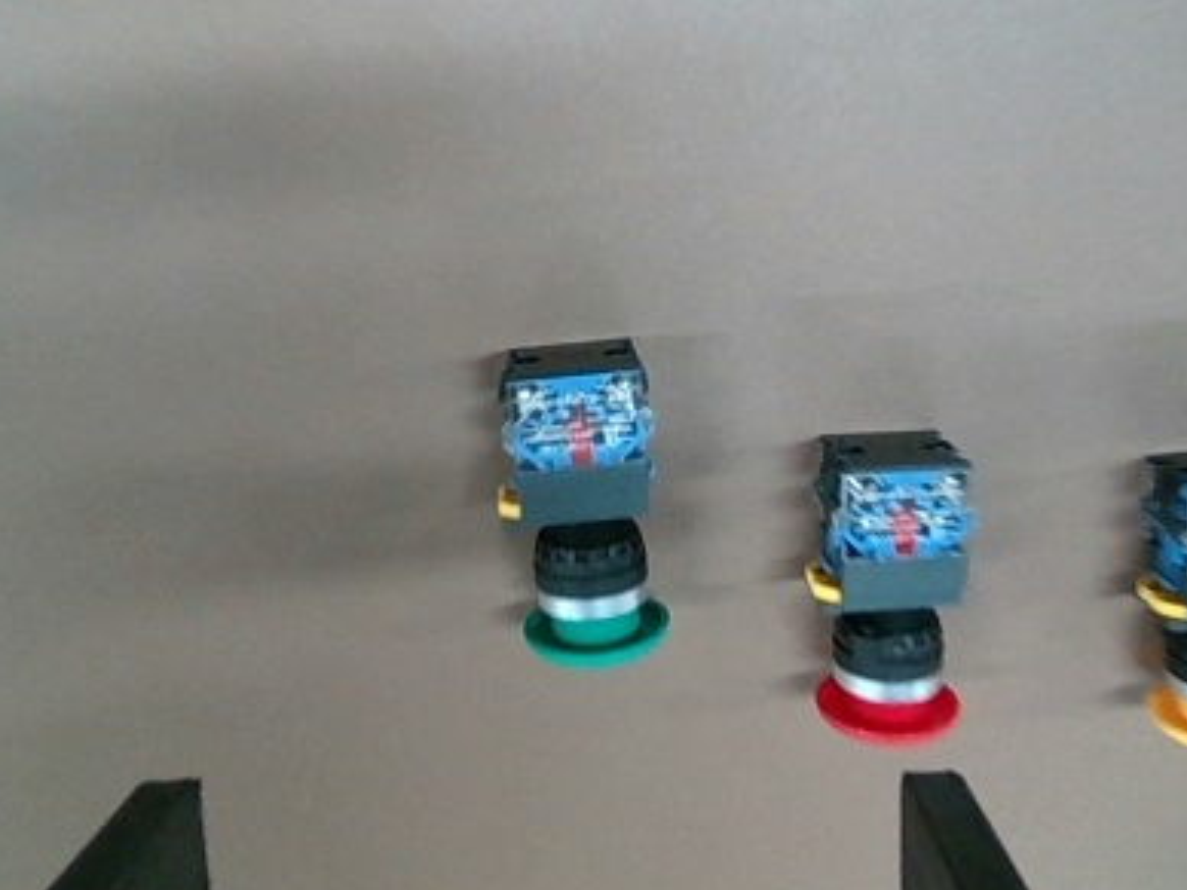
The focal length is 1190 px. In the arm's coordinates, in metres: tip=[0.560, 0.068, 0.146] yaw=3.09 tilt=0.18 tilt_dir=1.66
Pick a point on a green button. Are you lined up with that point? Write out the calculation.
Green button: at (579, 493)
Spot straight below the gripper: (567, 469)
Offset right in the picture: about 0.003 m
Offset up in the picture: about -0.006 m
Picture right, in the arm's axes = (cos(yaw), sin(yaw)) = (cos(3.09), sin(3.09)) = (-0.999, 0.052)
Picture up, in the arm's axes = (-sin(yaw), cos(yaw)) = (-0.052, -0.999)
Move = offset right * picture right + offset up * picture up = 0.003 * (-0.999, 0.052) + (-0.006) * (-0.052, -0.999) = (-0.003, 0.006) m
New position = tip + move = (0.560, 0.068) + (-0.003, 0.006) = (0.557, 0.074) m
Distance to move = sqrt((-0.003)^2 + 0.006^2) = 0.007 m
Lined up (within 0.02 m)? 0.007 < 0.02, so yes
